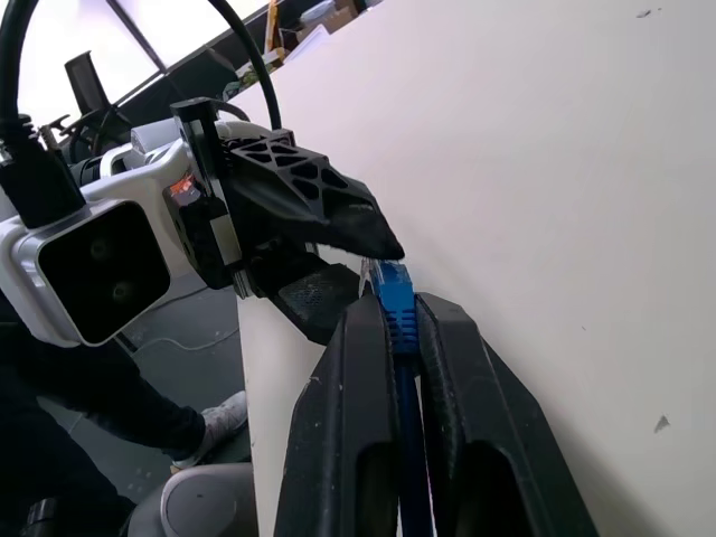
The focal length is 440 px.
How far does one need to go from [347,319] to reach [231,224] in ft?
0.362

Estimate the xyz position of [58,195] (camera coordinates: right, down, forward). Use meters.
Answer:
(-0.100, -0.025, 0.150)

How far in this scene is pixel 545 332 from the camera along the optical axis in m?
0.190

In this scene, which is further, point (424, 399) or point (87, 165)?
point (87, 165)

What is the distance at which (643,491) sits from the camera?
0.140 m

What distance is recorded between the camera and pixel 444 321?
3.02 inches

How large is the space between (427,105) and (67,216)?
0.312 m

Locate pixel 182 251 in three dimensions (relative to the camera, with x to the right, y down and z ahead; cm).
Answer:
(-7.5, -0.8, 19.6)

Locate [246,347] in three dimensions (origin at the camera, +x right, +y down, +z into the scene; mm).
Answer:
(-68, 51, 286)

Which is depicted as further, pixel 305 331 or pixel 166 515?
pixel 166 515

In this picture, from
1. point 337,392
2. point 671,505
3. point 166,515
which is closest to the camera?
point 337,392

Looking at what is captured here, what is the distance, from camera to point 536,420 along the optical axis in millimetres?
63

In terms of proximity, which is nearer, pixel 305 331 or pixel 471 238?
pixel 305 331

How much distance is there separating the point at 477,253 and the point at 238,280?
0.417 feet

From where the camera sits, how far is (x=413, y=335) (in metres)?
0.086

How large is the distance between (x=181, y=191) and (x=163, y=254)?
0.110 ft

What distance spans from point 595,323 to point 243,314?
21.8 cm

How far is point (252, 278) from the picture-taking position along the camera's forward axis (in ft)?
0.613

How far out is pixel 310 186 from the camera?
0.121 m

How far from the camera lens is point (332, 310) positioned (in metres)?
0.152

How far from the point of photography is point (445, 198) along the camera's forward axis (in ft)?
0.933

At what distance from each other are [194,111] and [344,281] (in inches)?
3.14

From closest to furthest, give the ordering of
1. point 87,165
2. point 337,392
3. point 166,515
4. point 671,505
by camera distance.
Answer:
point 337,392 → point 671,505 → point 87,165 → point 166,515
